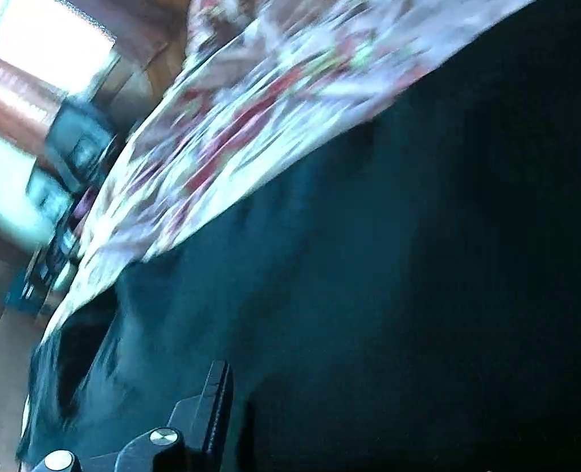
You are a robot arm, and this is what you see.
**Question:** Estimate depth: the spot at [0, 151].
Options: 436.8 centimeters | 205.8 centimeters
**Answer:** 205.8 centimeters

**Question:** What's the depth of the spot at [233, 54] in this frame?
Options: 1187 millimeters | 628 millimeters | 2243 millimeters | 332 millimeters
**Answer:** 628 millimeters

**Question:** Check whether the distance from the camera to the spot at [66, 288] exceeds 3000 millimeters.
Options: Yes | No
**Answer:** No

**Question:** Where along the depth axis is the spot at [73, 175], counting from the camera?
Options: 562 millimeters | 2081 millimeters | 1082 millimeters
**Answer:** 2081 millimeters

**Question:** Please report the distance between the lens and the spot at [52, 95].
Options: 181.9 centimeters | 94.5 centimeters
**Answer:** 181.9 centimeters

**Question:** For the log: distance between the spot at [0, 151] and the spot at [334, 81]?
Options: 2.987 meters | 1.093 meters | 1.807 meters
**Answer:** 2.987 meters

